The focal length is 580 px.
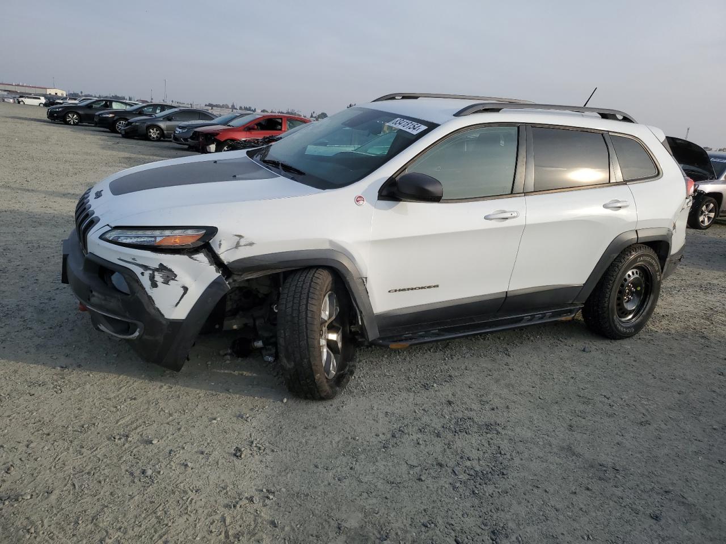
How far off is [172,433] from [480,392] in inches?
75.9

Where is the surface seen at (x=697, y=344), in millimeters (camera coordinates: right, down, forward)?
(2874, 621, 4945)

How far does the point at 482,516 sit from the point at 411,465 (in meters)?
0.46

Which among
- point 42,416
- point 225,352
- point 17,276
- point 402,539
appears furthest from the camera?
point 17,276

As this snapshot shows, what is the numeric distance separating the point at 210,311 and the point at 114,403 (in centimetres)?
77

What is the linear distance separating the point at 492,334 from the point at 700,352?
5.63 feet

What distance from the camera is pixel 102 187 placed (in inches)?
153

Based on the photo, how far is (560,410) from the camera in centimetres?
365

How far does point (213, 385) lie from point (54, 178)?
8.55 meters

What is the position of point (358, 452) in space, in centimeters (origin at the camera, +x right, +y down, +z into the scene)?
(-2, 95, 304)

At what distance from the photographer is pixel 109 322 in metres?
3.22

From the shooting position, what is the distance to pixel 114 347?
3850 millimetres

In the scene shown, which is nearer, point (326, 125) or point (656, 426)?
point (656, 426)

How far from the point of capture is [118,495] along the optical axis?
254 centimetres

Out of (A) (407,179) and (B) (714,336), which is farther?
(B) (714,336)

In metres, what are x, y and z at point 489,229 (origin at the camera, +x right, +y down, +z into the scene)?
(0.84, -0.28, 3.80)

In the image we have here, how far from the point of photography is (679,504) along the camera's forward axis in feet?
9.39

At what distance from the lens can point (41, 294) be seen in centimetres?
457

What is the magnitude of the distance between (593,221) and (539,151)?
68 centimetres

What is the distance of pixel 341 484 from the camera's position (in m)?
2.78

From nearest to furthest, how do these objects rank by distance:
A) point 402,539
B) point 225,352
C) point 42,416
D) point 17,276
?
point 402,539, point 42,416, point 225,352, point 17,276

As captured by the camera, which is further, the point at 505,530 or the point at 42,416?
the point at 42,416

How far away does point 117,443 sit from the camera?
2.90 metres
